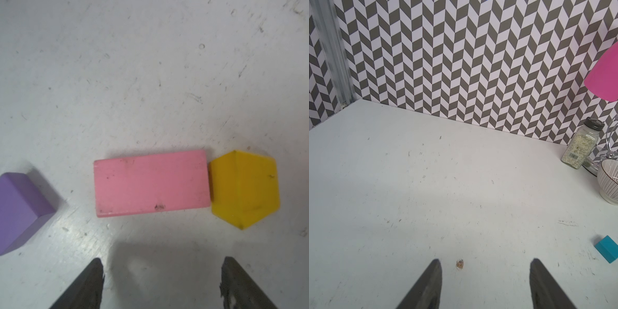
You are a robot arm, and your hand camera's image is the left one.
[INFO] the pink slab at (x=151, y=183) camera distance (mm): 87
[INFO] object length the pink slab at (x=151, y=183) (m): 0.056
